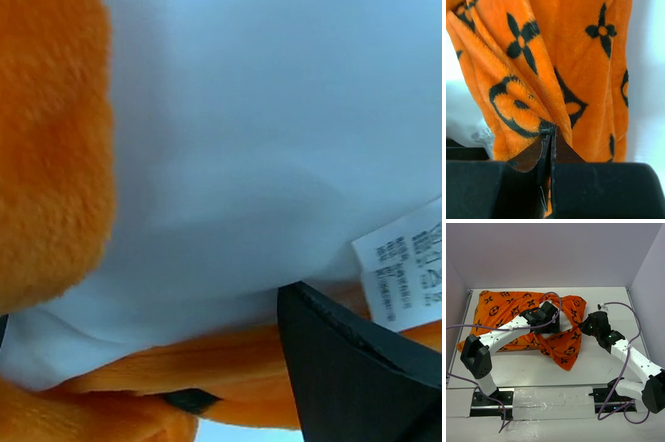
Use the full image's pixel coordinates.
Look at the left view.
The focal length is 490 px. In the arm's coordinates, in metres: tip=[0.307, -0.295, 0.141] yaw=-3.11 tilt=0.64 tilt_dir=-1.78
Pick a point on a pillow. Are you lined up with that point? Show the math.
Pillow: pixel (298, 111)
Spot straight below the gripper: (140, 283)
Error right in the picture ≈ 0.030 m
Error up in the picture ≈ 0.052 m
Picture right, in the arm's axes = (cos(yaw), sin(yaw)) = (cos(-3.11), sin(-3.11)) = (-1.000, -0.032)
Picture up, in the arm's axes = (-sin(yaw), cos(yaw)) = (0.032, -1.000)
Move = error right * picture right + error up * picture up = 0.030 * (-1.000, -0.032) + 0.052 * (0.032, -1.000) = (-0.028, -0.053) m
Goal = tip + move = (0.307, -0.295) + (-0.028, -0.053) = (0.279, -0.348) m
Length of the move = sqrt((-0.028)^2 + (-0.053)^2) = 0.060 m
Lined up (within 0.02 m)? 0.060 >= 0.02, so no
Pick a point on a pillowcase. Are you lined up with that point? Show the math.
Pillowcase: pixel (261, 138)
Spot straight below the gripper: (140, 283)
Error right in the picture ≈ 0.022 m
Error up in the picture ≈ 0.046 m
Picture right, in the arm's axes = (cos(yaw), sin(yaw)) = (cos(-3.11), sin(-3.11)) = (-1.000, -0.032)
Picture up, in the arm's axes = (-sin(yaw), cos(yaw)) = (0.032, -1.000)
Move = error right * picture right + error up * picture up = 0.022 * (-1.000, -0.032) + 0.046 * (0.032, -1.000) = (-0.021, -0.047) m
Goal = tip + move = (0.307, -0.295) + (-0.021, -0.047) = (0.286, -0.342) m
Length of the move = sqrt((-0.021)^2 + (-0.047)^2) = 0.051 m
Lined up (within 0.02 m)? 0.051 >= 0.02, so no
